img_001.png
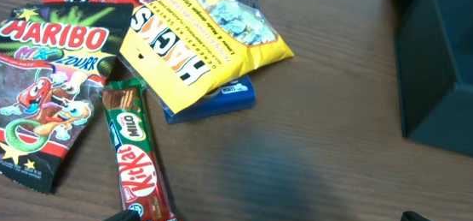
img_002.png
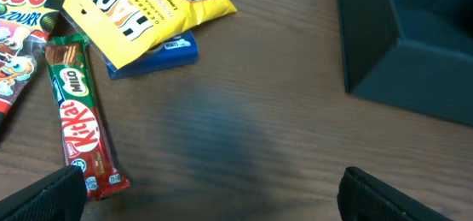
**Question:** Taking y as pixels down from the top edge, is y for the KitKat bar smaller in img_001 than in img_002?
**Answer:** no

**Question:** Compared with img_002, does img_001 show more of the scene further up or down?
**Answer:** up

